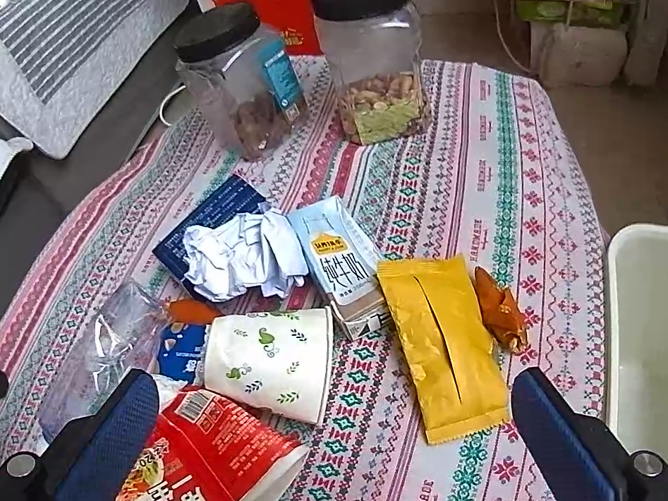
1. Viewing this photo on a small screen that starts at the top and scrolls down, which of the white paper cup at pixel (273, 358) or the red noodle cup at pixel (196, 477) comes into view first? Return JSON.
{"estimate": "the white paper cup"}
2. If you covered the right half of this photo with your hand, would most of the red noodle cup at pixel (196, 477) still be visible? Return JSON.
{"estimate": "yes"}
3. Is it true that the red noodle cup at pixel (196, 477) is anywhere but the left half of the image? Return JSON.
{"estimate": "no"}
